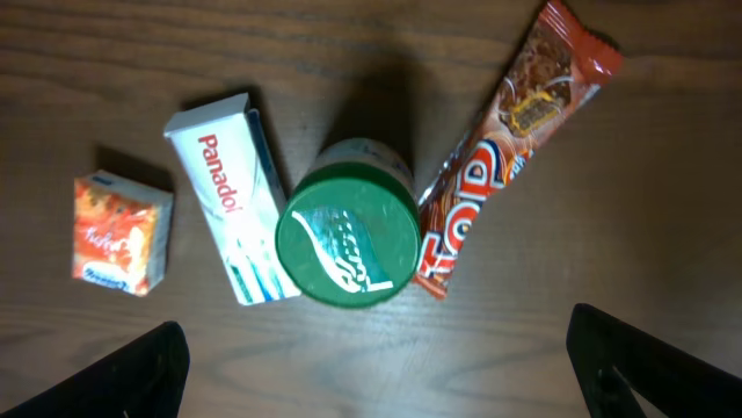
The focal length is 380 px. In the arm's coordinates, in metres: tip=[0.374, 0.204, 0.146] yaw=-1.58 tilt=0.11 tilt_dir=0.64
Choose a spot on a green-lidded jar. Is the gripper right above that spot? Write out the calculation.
Green-lidded jar: pixel (348, 239)
Spot straight below the gripper: (379, 234)
Error right in the image ≈ -0.014 m
Error up in the image ≈ -0.003 m
Image right, in the arm's axes = (cos(yaw), sin(yaw)) = (cos(-1.58), sin(-1.58)) = (-0.009, -1.000)
Image up, in the arm's axes = (-sin(yaw), cos(yaw)) = (1.000, -0.009)
Move = error right × image right + error up × image up = -0.014 × (-0.009, -1.000) + (-0.003) × (1.000, -0.009) = (-0.003, 0.014) m
Goal = tip + move = (0.374, 0.204) + (-0.003, 0.014) = (0.371, 0.218) m
Length of the move = √((-0.003)² + 0.014²) = 0.014 m
Lined up (within 0.02 m)? 0.014 < 0.02, so yes
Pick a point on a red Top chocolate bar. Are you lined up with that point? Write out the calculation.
Red Top chocolate bar: pixel (511, 146)
Spot straight below the gripper: (379, 234)
Error right in the image ≈ 0.069 m
Error up in the image ≈ 0.028 m
Image right, in the arm's axes = (cos(yaw), sin(yaw)) = (cos(-1.58), sin(-1.58)) = (-0.009, -1.000)
Image up, in the arm's axes = (-sin(yaw), cos(yaw)) = (1.000, -0.009)
Move = error right × image right + error up × image up = 0.069 × (-0.009, -1.000) + 0.028 × (1.000, -0.009) = (0.027, -0.069) m
Goal = tip + move = (0.374, 0.204) + (0.027, -0.069) = (0.401, 0.135) m
Length of the move = √(0.027² + (-0.069)²) = 0.074 m
Lined up (within 0.02 m)? 0.074 ≥ 0.02, so no
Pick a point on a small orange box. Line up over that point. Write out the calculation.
Small orange box: pixel (119, 235)
Spot straight below the gripper: (379, 234)
Error right in the image ≈ -0.164 m
Error up in the image ≈ -0.030 m
Image right, in the arm's axes = (cos(yaw), sin(yaw)) = (cos(-1.58), sin(-1.58)) = (-0.009, -1.000)
Image up, in the arm's axes = (-sin(yaw), cos(yaw)) = (1.000, -0.009)
Move = error right × image right + error up × image up = -0.164 × (-0.009, -1.000) + (-0.030) × (1.000, -0.009) = (-0.029, 0.164) m
Goal = tip + move = (0.374, 0.204) + (-0.029, 0.164) = (0.345, 0.368) m
Length of the move = √((-0.029)² + 0.164²) = 0.167 m
Lined up before moving (within 0.02 m)? 0.167 ≥ 0.02, so no
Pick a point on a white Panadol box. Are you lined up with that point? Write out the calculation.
White Panadol box: pixel (228, 197)
Spot straight below the gripper: (379, 234)
Error right in the image ≈ -0.093 m
Error up in the image ≈ -0.005 m (measured in the arm's xy plane; from this camera angle, the point appears above the landing spot)
Image right, in the arm's axes = (cos(yaw), sin(yaw)) = (cos(-1.58), sin(-1.58)) = (-0.009, -1.000)
Image up, in the arm's axes = (-sin(yaw), cos(yaw)) = (1.000, -0.009)
Move = error right × image right + error up × image up = -0.093 × (-0.009, -1.000) + (-0.005) × (1.000, -0.009) = (-0.004, 0.093) m
Goal = tip + move = (0.374, 0.204) + (-0.004, 0.093) = (0.370, 0.297) m
Length of the move = √((-0.004)² + 0.093²) = 0.093 m
Lined up (within 0.02 m)? 0.093 ≥ 0.02, so no
